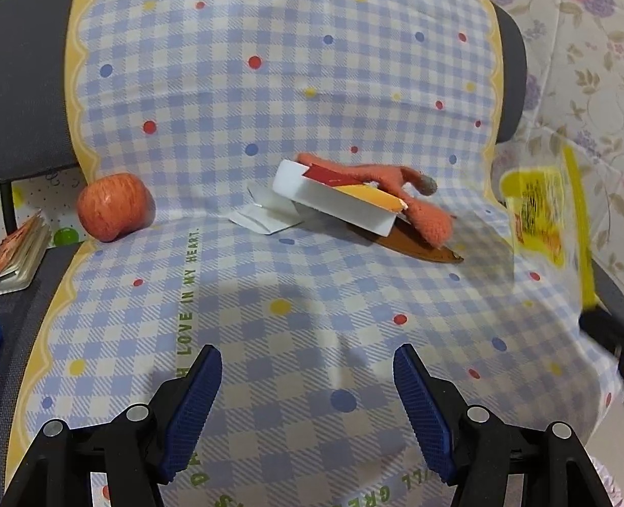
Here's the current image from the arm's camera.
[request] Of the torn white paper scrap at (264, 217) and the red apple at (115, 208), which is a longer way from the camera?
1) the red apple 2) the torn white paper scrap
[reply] 2) the torn white paper scrap
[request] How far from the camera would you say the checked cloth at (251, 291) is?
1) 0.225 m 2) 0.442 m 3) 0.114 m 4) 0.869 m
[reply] 1) 0.225 m
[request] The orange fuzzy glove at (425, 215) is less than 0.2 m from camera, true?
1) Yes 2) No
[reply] 2) No
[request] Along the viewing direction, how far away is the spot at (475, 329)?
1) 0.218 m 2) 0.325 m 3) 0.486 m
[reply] 1) 0.218 m
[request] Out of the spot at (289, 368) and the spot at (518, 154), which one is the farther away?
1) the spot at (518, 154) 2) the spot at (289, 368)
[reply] 1) the spot at (518, 154)
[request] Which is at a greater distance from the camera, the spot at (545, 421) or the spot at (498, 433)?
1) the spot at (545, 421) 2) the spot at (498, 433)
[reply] 1) the spot at (545, 421)
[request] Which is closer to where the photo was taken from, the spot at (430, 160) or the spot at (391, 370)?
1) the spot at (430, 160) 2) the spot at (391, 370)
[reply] 2) the spot at (391, 370)
